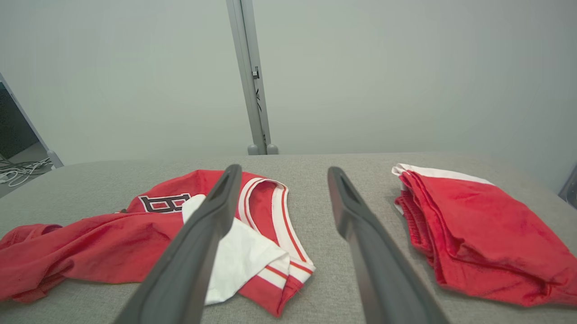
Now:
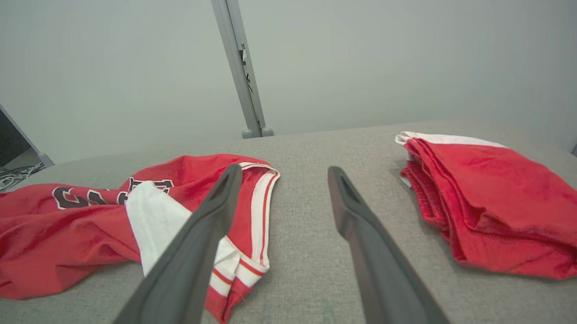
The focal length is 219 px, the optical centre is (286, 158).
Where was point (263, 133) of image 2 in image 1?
[268, 150]
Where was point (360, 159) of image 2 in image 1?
[359, 185]
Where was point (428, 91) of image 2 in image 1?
[426, 122]
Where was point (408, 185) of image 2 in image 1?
[401, 213]
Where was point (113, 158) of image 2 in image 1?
[126, 164]
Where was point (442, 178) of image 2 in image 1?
[430, 210]
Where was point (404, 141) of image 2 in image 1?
[399, 173]
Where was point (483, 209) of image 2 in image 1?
[462, 240]
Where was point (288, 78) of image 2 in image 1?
[296, 100]
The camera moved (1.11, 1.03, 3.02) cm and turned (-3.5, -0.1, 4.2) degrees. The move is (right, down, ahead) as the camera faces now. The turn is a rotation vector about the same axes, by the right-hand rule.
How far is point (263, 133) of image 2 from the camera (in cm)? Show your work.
In image 1: (268, 150)
Lens distortion: small
With the camera's turn undone = (268, 150) rotated by (3.5, 0.1, -4.2) degrees = (267, 138)
Disparity in y = 138 − 133 = 5 px, too small to triangulate
Depth ≈ 73.3 cm
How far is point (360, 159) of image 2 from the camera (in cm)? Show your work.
In image 1: (359, 185)
Lens distortion: small
With the camera's turn undone = (359, 185) rotated by (3.5, 0.1, -4.2) degrees = (360, 166)
Disparity in y = 166 − 159 = 7 px, too small to triangulate
Depth ≈ 30.8 cm
